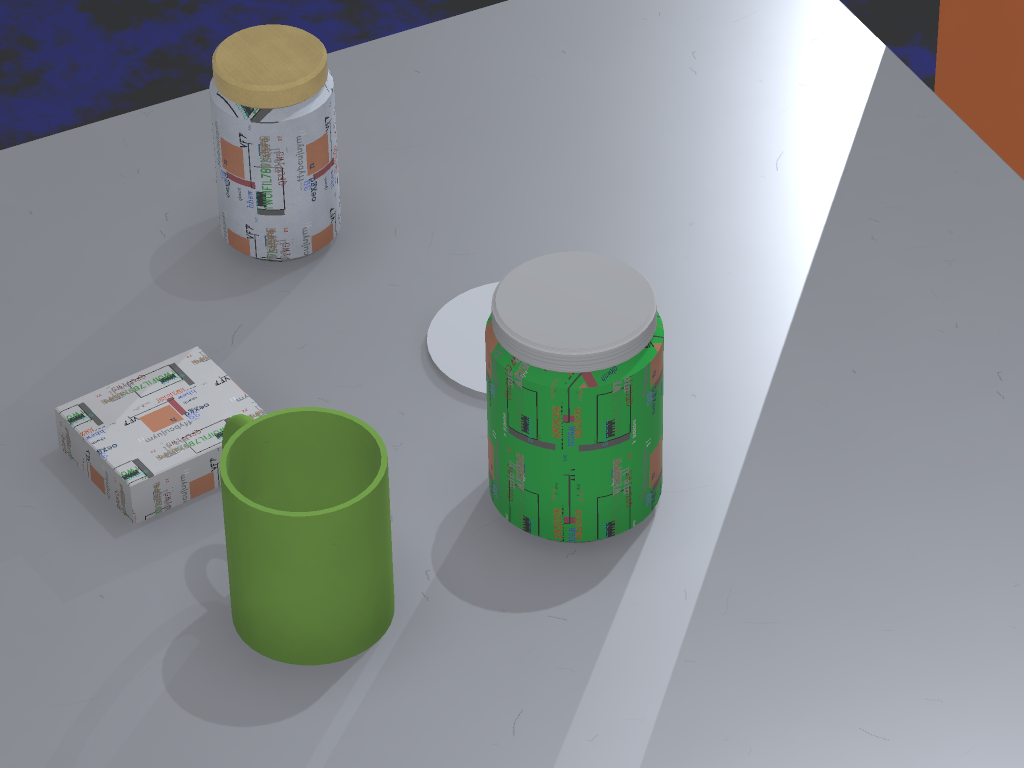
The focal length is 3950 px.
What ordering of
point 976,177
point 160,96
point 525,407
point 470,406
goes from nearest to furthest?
1. point 525,407
2. point 470,406
3. point 976,177
4. point 160,96

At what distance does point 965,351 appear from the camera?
207.2cm

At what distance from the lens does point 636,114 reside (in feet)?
7.353

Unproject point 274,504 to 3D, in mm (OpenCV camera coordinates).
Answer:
(-116, 59, 1925)

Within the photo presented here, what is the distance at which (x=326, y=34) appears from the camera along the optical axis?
369.6 cm

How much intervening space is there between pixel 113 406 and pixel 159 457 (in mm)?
48

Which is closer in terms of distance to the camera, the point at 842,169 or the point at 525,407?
the point at 525,407

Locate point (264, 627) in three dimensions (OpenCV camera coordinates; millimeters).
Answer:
(-118, 117, 1888)

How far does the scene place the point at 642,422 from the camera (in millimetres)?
1922

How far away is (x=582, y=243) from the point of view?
7.051 feet

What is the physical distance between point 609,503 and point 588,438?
0.150 ft

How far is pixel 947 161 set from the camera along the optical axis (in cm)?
220.2

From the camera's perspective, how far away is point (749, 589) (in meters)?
1.932

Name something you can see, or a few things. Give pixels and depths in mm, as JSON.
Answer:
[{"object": "box", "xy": [154, 433], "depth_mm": 1989}]

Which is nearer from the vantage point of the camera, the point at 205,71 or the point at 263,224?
the point at 263,224

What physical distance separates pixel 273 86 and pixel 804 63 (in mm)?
364

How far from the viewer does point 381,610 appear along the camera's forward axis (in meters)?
1.900

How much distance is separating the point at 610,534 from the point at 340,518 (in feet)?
0.561
